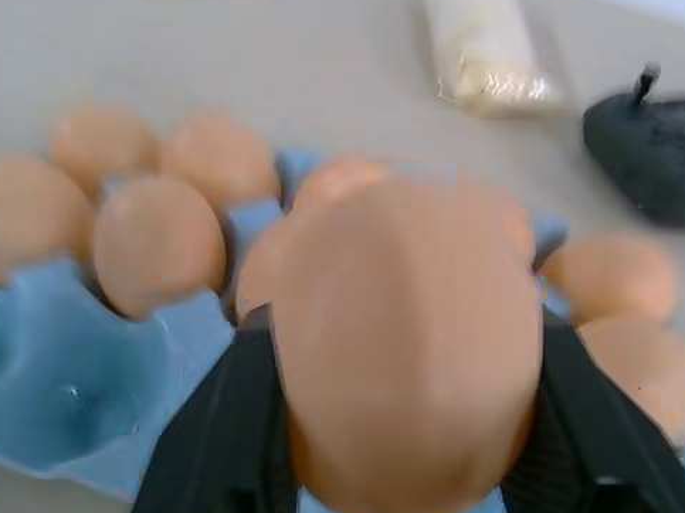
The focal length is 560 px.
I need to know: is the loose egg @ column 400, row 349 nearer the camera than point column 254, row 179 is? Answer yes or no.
Yes
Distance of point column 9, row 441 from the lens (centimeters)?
14.3 cm.
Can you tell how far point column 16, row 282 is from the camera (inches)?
I'd say 7.0 in.
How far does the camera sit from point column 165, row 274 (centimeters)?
The depth is 18.1 cm.
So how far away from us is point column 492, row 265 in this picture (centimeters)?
I'd say 6.6 cm.
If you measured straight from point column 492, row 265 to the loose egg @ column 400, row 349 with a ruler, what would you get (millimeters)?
~16 mm
